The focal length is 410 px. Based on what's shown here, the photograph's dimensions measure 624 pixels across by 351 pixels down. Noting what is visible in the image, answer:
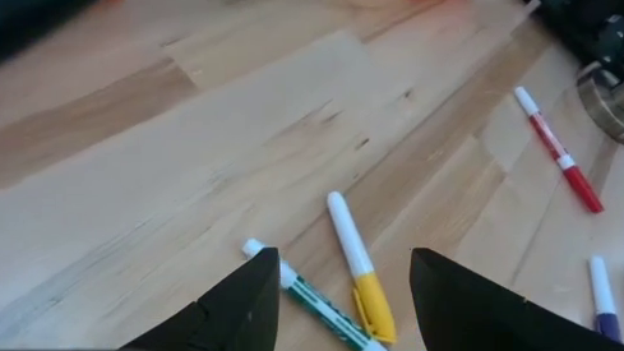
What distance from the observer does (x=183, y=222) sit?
7.89 inches

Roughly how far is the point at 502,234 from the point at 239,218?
0.20 meters

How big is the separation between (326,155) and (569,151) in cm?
28.0

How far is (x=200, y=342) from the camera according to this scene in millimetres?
59

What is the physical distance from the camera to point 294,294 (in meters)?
0.20

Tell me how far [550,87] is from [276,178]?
0.36 metres

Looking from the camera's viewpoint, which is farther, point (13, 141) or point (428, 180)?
point (428, 180)

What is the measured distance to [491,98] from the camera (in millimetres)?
384

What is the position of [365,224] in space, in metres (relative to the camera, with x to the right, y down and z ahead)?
(0.032, 0.029, 0.249)

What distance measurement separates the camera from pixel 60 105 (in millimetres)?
202

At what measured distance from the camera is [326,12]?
334 mm

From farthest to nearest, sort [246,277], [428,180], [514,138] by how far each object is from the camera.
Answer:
1. [514,138]
2. [428,180]
3. [246,277]

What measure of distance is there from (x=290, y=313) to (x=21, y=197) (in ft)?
0.43

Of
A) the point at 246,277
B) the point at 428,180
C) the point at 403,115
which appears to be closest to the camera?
the point at 246,277

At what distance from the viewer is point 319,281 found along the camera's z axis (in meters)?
0.22

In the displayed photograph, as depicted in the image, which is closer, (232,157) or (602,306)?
(232,157)

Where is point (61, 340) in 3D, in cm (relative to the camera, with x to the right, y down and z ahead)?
(-9.7, 6.4, 15.6)

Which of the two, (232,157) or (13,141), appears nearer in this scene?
(13,141)

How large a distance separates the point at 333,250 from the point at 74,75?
0.16 metres

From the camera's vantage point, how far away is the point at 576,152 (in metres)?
0.41

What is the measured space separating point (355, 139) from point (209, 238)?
0.12 m

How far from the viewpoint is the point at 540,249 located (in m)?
0.31

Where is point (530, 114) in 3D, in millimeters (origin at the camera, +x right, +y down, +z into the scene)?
(208, -58, 396)
